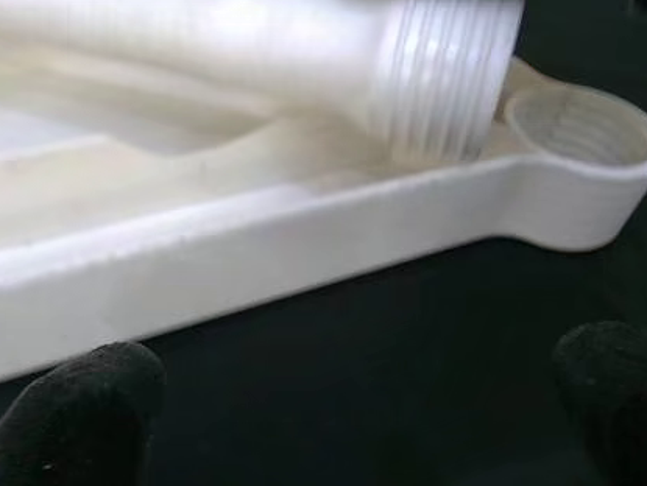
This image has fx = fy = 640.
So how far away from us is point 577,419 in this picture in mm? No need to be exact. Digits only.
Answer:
91
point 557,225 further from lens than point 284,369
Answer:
Yes
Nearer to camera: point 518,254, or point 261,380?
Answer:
point 261,380
